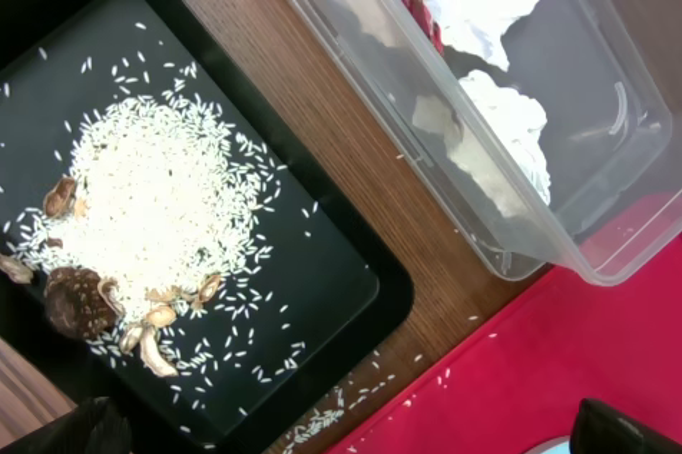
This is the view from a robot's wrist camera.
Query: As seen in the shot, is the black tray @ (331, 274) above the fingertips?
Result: Yes.
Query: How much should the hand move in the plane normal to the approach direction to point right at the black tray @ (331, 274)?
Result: Shift 0.5 inches to the left and 3.0 inches down.
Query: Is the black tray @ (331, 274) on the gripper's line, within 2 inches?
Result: no
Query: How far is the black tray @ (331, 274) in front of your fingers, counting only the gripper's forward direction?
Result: 8.2 inches along the approach axis.
